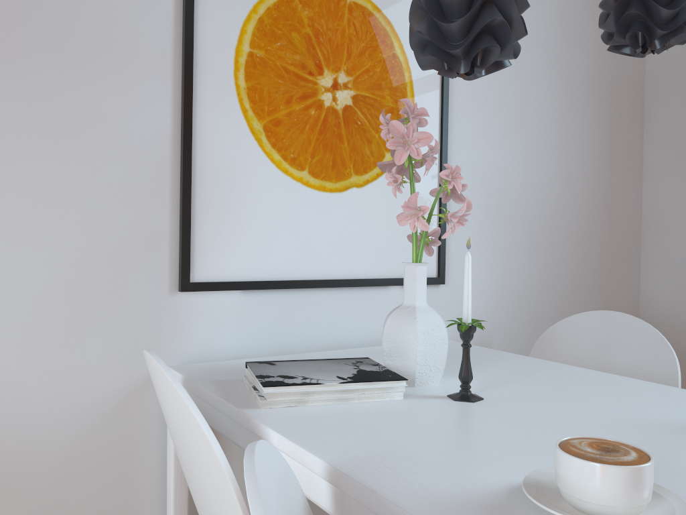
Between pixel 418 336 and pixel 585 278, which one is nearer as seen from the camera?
pixel 418 336

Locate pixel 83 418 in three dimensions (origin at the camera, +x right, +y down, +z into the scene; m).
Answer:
(-0.51, 0.35, 1.24)

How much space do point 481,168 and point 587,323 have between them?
557mm

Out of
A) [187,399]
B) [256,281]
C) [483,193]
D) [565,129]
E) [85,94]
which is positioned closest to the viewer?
[187,399]

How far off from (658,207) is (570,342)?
2.88ft

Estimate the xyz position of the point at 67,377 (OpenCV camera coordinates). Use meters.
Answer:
(-0.53, 0.26, 1.23)

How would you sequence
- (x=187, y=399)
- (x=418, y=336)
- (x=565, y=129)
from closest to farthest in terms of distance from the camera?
(x=187, y=399), (x=418, y=336), (x=565, y=129)

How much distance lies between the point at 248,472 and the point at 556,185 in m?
1.84

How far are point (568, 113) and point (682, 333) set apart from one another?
0.92 m

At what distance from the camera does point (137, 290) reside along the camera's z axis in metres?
1.30

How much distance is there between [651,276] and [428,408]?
1685mm

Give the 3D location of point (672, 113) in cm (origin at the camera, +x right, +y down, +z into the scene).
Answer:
(130, -51, 222)

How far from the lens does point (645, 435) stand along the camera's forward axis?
879mm

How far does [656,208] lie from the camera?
2.27 metres

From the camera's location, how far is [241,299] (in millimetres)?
1429

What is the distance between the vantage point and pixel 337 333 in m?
1.58

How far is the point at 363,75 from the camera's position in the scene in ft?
5.23

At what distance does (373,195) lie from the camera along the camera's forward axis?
1.62m

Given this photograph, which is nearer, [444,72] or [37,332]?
[444,72]

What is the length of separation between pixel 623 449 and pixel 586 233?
1.66 meters

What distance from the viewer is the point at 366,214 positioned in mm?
1608

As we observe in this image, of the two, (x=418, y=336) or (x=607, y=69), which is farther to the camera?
(x=607, y=69)

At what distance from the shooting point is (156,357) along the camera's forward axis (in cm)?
92
